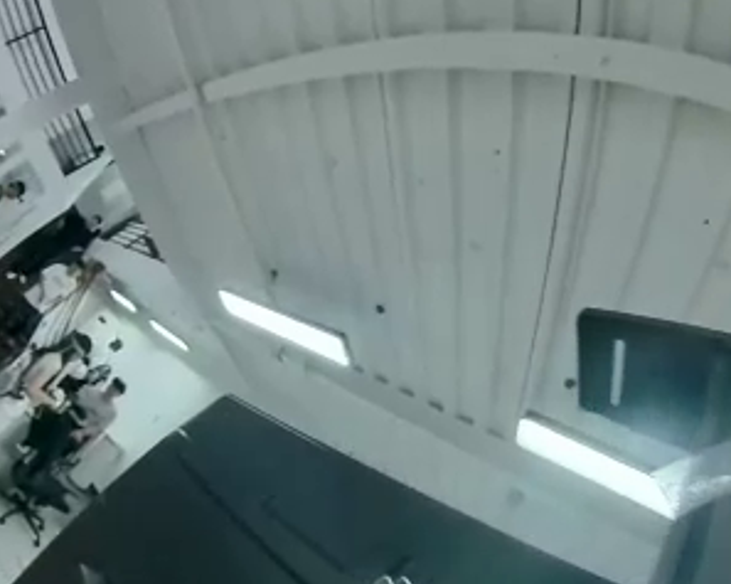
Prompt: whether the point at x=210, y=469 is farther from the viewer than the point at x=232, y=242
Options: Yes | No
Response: No

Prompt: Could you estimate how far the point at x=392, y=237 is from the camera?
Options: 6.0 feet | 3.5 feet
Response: 6.0 feet

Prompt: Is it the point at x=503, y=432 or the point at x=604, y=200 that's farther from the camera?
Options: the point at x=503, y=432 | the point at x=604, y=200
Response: the point at x=503, y=432

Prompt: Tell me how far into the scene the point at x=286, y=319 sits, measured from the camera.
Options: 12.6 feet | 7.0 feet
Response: 7.0 feet

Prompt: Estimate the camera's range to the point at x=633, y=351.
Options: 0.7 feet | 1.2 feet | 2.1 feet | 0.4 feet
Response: 0.7 feet

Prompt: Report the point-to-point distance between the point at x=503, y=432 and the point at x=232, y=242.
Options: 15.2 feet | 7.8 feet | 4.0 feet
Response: 7.8 feet

